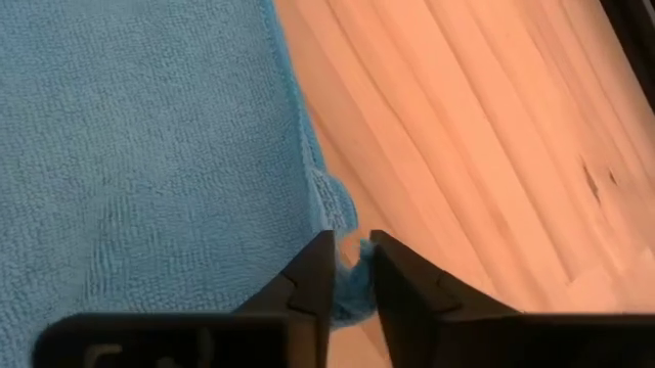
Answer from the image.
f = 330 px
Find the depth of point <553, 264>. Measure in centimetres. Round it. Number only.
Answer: 20
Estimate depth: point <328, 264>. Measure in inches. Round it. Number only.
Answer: 3
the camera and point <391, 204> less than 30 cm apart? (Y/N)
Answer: Y.
